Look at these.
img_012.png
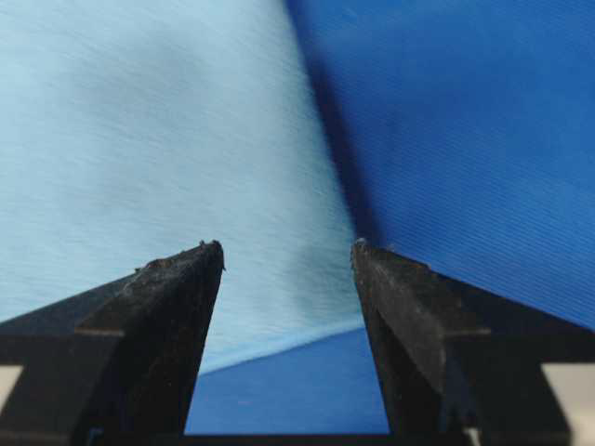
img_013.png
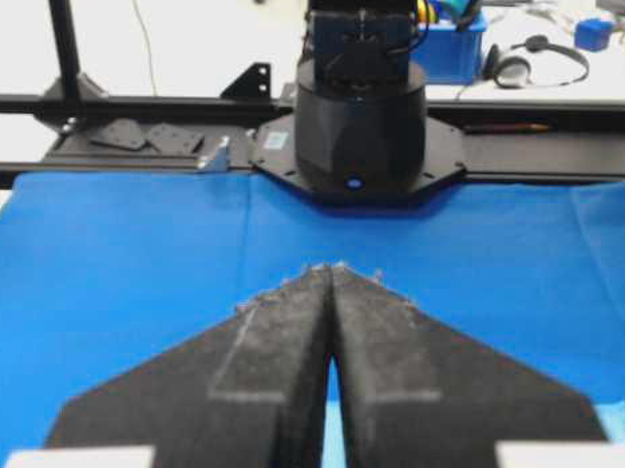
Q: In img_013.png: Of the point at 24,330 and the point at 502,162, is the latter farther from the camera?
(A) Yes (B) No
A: A
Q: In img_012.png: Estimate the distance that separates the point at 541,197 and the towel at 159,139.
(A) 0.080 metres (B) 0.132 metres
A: B
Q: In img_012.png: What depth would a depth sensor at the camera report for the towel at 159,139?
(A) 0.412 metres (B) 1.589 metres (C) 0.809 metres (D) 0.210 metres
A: D
